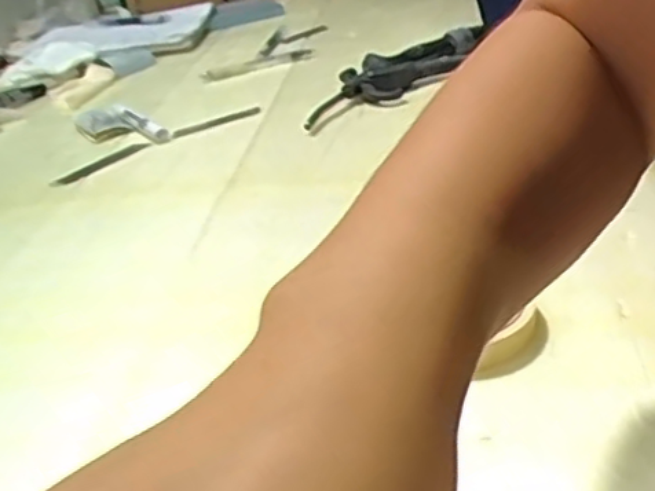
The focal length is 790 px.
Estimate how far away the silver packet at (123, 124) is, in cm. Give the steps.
Opposite edges: (76, 128), (168, 129)
Actual size ≈ 8.6 cm
Size in the image = √((168 − 76)² + (129 − 128)²) = 92 px
Depth = focal length × actual size / size in the image = 790 × 8.6 / 92 = 73.8 cm
